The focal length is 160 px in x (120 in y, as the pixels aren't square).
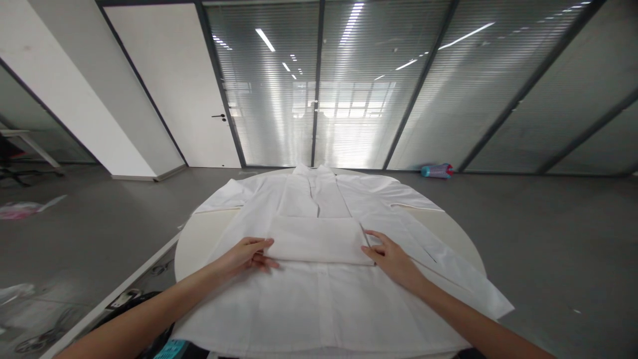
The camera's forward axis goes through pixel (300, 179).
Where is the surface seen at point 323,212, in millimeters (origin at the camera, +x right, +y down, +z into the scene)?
(69, 133, 480)

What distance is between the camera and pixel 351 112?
23.320 ft

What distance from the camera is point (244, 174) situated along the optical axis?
237.7 cm

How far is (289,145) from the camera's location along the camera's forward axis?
511.5 centimetres

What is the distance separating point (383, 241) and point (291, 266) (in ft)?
0.68

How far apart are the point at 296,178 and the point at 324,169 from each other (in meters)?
0.16

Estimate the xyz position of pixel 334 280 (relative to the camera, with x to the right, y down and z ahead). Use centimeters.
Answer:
(6.5, 25.8, 30.4)

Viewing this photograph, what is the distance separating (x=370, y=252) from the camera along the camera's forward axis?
334 millimetres

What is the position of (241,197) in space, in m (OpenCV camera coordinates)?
(-0.210, 0.083, 0.563)

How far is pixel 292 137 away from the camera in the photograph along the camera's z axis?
204.65 inches

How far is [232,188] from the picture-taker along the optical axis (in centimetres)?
61.2

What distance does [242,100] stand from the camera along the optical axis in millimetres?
4907

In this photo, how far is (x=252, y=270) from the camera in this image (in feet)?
1.06

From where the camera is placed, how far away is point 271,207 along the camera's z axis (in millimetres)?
509
